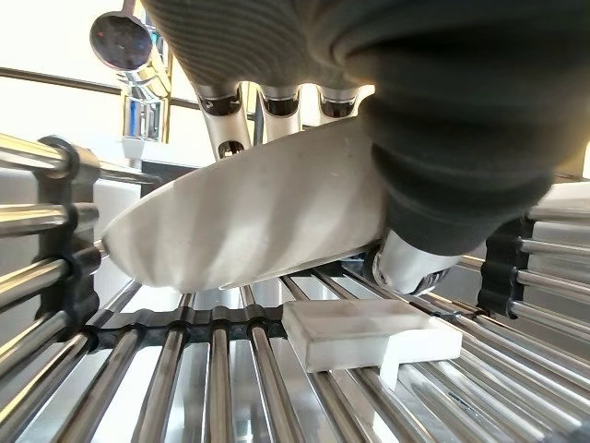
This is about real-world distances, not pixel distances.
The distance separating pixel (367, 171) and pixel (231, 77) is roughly 51 mm.
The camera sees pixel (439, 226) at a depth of 75 mm.
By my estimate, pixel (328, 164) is 93 mm from the camera.
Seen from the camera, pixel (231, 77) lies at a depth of 87 mm.
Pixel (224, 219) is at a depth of 95 mm.
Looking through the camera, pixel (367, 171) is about 94 mm away.
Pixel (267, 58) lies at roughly 76 mm from the camera.
